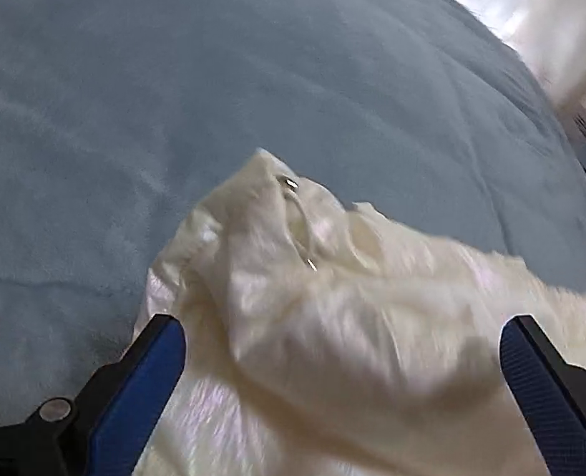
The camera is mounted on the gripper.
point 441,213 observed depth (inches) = 20
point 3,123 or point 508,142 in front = point 3,123
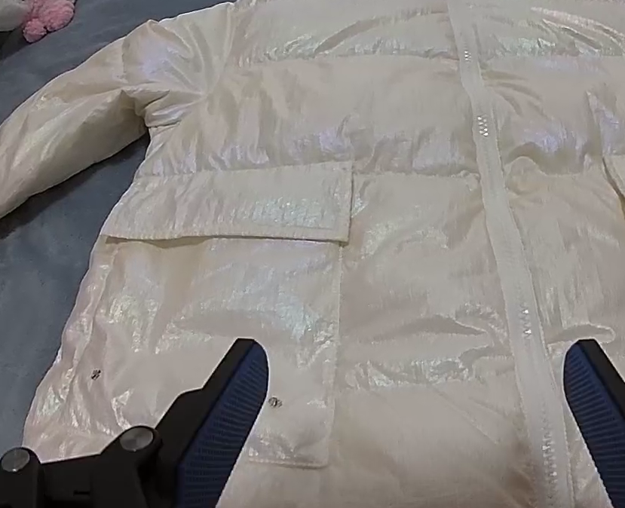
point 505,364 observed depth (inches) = 8
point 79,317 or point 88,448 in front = point 88,448
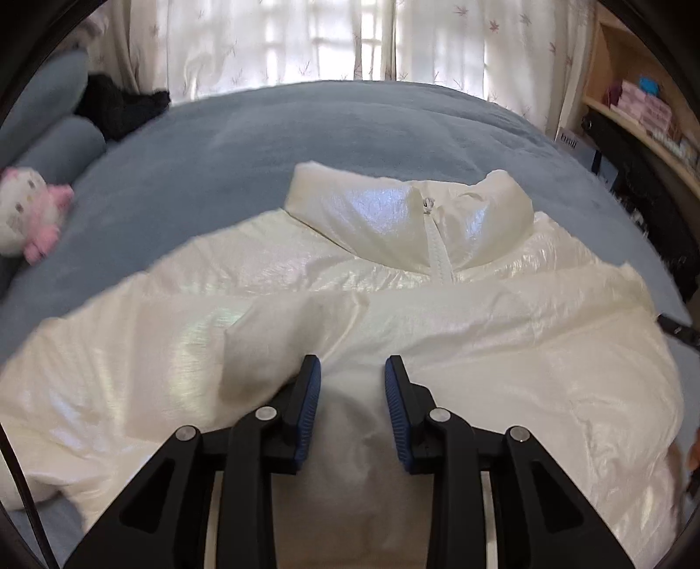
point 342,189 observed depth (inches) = 8
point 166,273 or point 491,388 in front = point 491,388
